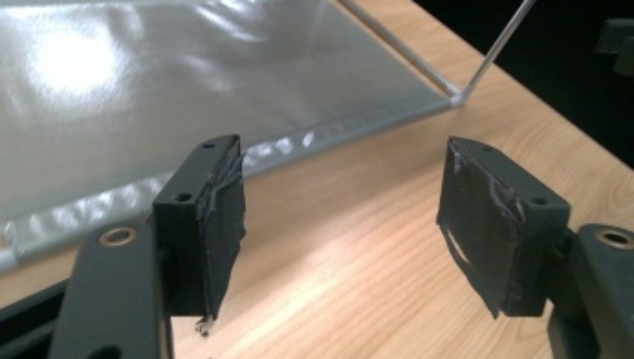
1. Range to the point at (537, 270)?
7.9cm
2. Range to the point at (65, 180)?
25.2cm
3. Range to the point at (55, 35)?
33.5cm
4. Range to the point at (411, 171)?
36.7cm
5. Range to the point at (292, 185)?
31.1cm
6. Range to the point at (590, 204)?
42.8cm
